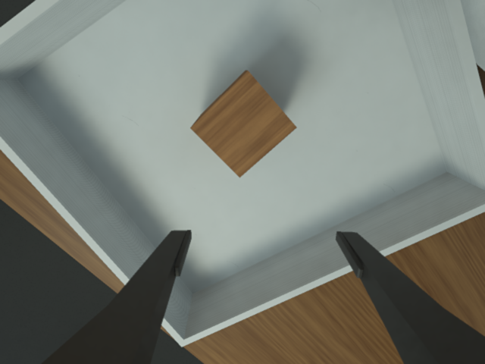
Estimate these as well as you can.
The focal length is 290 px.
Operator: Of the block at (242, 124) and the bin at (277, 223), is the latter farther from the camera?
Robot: Yep.
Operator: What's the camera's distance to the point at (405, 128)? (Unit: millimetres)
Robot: Approximately 265mm.
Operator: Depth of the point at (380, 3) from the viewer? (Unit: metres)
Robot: Approximately 0.228m.
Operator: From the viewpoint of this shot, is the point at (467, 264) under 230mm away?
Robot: Nope.
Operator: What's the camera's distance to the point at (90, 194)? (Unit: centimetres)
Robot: Approximately 25.6cm.
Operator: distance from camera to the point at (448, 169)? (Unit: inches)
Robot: Approximately 10.9in.
